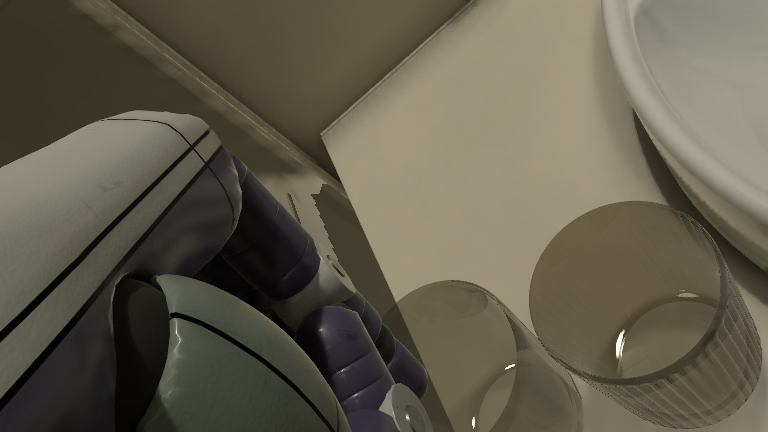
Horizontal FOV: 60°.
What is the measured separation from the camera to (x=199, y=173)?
0.363 ft

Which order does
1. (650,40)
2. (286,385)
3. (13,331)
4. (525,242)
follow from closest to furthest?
(13,331), (286,385), (650,40), (525,242)

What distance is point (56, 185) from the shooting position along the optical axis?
0.084 m

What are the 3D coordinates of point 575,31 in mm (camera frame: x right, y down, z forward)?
(141, -136, 487)

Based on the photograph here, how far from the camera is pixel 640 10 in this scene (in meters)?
0.377

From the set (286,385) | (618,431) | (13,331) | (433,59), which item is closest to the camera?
(13,331)

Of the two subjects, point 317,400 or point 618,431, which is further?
point 618,431

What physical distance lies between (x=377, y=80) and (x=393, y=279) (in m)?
0.204

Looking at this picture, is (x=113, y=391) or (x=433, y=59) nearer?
(x=113, y=391)

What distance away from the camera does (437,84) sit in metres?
0.551

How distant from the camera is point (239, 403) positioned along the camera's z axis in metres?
0.081

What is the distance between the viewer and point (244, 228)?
0.443ft

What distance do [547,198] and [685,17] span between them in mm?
136

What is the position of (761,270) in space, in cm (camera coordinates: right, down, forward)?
(19.2, 2.8, 33.7)

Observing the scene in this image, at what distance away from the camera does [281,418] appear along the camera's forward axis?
0.085m

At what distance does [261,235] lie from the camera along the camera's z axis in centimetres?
13.7

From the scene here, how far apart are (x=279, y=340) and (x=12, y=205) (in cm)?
3.7

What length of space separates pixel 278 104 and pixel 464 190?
197 mm

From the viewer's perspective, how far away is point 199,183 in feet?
0.357

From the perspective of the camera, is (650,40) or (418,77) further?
(418,77)

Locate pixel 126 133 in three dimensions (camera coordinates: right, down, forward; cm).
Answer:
(-4.1, -1.3, 10.6)

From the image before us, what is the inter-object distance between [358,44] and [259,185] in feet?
1.476
